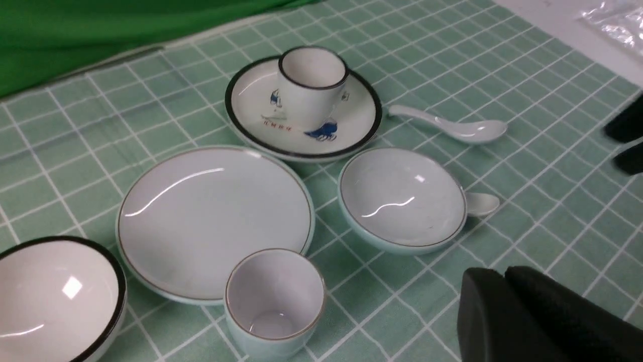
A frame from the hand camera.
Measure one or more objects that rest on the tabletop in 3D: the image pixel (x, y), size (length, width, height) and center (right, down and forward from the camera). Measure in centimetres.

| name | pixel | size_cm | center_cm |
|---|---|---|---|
| white plate | [399, 200] | [11.8, 11.7, 3.8] | [8.0, 2.4, 46.5] |

